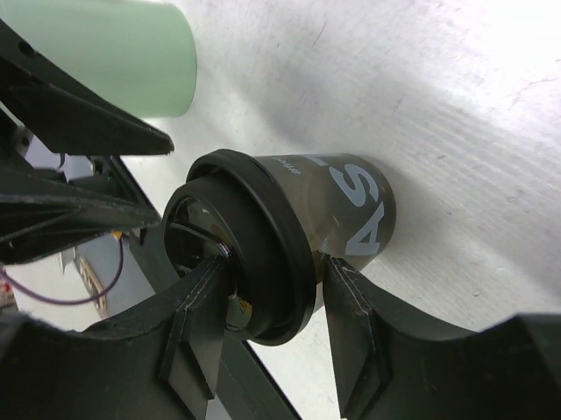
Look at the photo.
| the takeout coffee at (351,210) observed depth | 153 mm |
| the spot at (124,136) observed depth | 194 mm |
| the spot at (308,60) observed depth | 217 mm |
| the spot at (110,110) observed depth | 182 mm |
